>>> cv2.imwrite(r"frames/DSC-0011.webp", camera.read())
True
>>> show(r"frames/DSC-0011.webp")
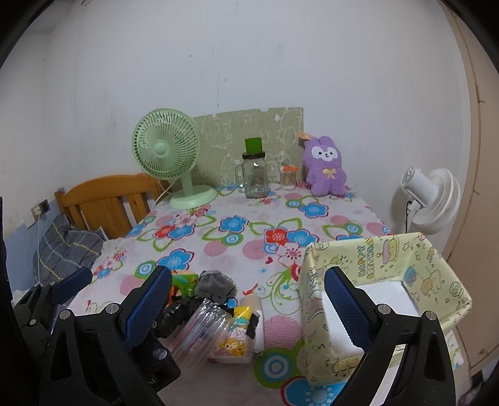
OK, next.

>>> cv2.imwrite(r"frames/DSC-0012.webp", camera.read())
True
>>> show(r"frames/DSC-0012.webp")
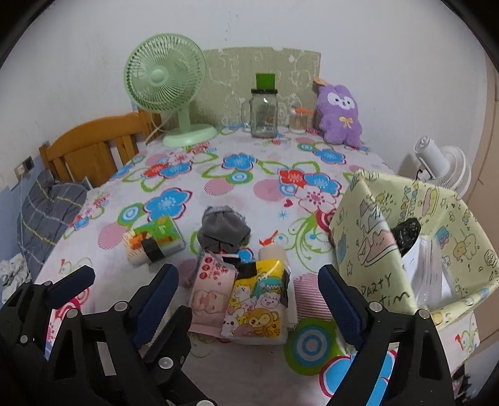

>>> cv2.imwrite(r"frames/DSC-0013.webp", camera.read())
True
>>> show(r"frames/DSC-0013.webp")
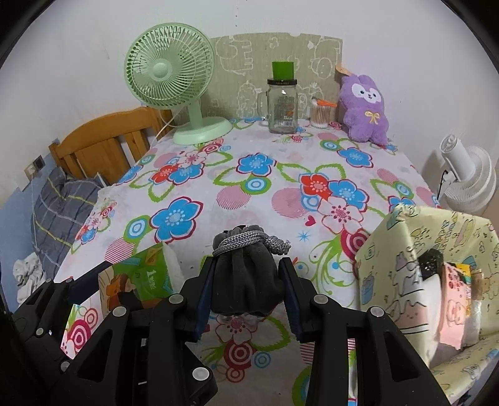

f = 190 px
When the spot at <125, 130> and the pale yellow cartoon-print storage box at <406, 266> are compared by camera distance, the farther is the spot at <125, 130>.
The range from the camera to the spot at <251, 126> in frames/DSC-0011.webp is 64 cm.
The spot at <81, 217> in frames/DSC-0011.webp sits 89 cm from the camera.
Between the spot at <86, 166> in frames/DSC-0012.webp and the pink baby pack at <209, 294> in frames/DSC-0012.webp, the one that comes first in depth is the pink baby pack at <209, 294> in frames/DSC-0012.webp.
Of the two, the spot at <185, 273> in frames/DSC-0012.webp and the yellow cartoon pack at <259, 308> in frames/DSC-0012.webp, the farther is the spot at <185, 273> in frames/DSC-0012.webp.
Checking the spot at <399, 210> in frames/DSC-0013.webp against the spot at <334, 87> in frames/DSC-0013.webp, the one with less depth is the spot at <399, 210> in frames/DSC-0013.webp.
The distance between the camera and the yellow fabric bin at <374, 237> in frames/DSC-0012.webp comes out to 12 cm.
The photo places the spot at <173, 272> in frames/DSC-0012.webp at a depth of 10 cm.
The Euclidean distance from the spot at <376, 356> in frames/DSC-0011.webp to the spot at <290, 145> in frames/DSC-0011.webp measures 70 cm.
